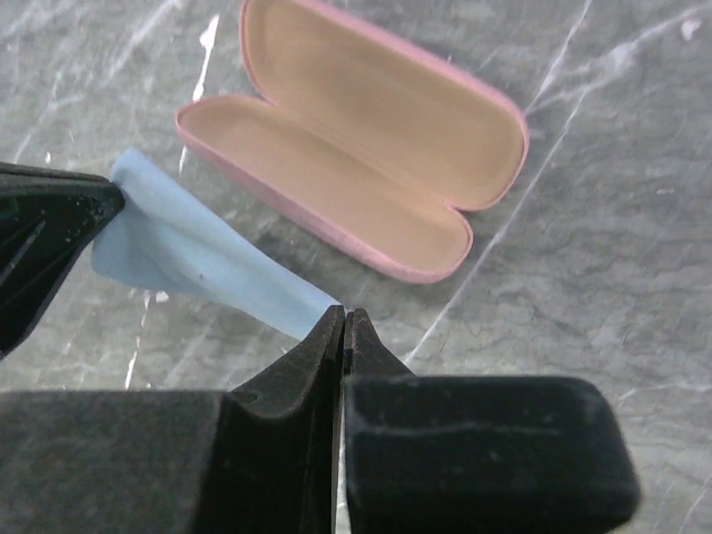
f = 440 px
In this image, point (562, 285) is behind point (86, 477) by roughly 18.1 cm.
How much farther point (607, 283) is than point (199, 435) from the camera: 17.4 cm.
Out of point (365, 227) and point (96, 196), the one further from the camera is point (365, 227).
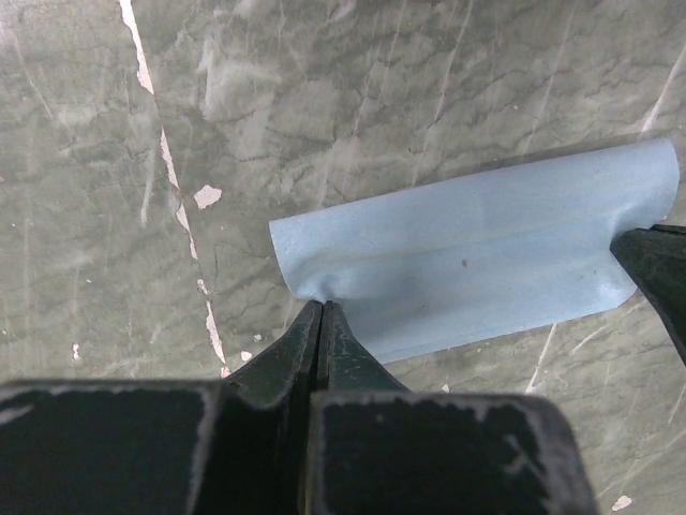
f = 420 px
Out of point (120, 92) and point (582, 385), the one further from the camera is point (582, 385).
